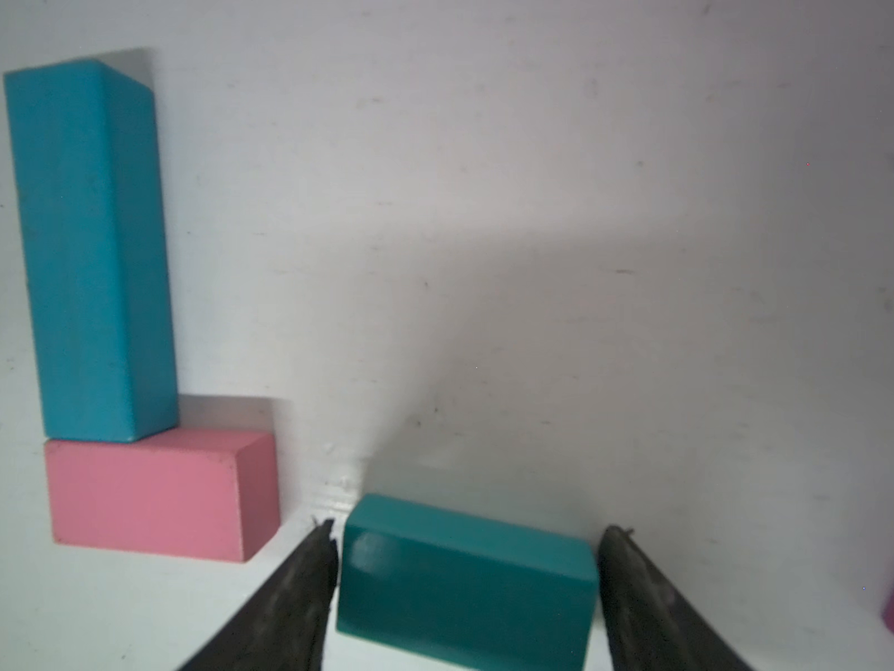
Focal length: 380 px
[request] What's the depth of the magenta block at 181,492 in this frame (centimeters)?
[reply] Close to 9.6 cm.
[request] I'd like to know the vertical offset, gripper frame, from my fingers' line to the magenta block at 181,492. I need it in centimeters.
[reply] About 1.1 cm up.
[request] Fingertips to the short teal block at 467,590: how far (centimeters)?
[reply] I'd put it at 1.0 cm.
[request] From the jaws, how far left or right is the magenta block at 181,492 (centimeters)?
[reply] Roughly 7.5 cm to the left for the magenta block at 181,492.
